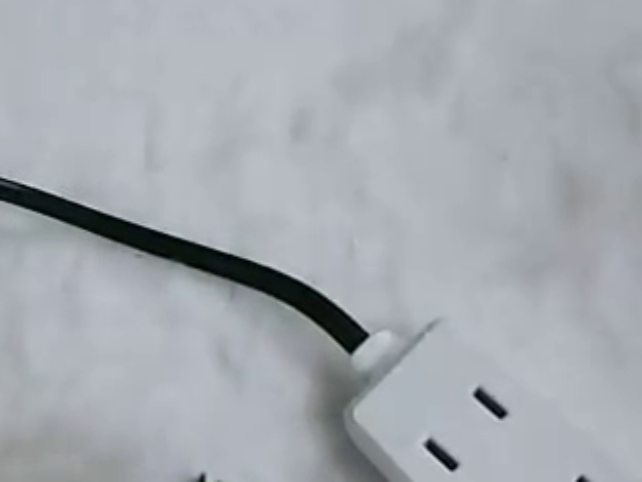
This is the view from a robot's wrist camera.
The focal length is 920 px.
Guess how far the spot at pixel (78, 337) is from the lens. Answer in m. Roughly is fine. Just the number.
0.19
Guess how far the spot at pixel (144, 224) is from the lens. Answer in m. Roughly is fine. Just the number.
0.20
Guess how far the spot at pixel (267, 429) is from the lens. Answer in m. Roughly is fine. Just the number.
0.18
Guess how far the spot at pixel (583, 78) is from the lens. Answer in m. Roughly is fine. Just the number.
0.20
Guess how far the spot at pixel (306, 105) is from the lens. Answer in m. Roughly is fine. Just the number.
0.21
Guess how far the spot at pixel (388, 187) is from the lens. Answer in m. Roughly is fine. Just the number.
0.20
